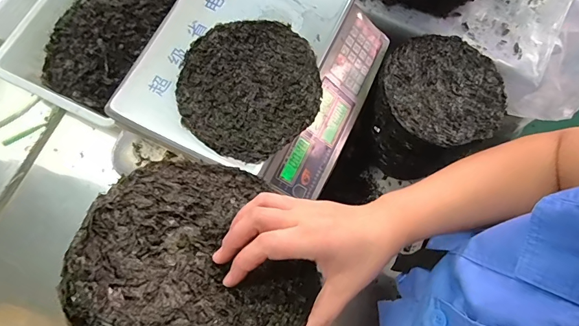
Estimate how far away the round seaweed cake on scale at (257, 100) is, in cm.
49.7
